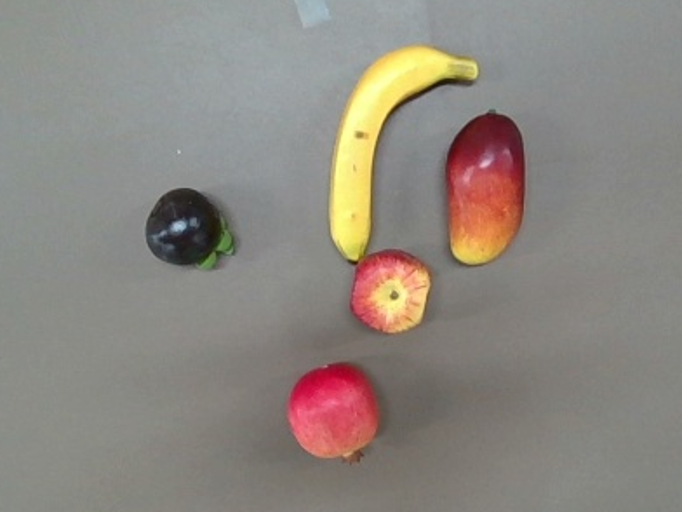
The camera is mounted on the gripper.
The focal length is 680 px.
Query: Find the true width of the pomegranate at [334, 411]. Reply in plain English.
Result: About 7.5 cm, judging by the image.
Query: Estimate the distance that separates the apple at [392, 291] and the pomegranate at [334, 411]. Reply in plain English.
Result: About 11.0 cm apart.
